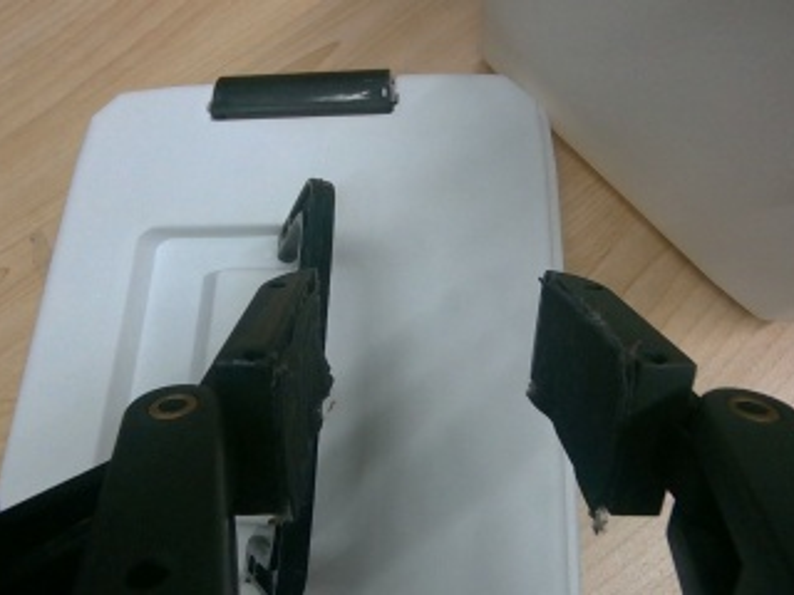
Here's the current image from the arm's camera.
**Question:** Slicing the image top to bottom at a point between the lid and the black latch, would the lid be in the left or right half?
**Answer:** right

**Question:** If the lid had been mistakenly moved to exactly where the black latch is, which way would it need to go back in the image, right or left?
**Answer:** right

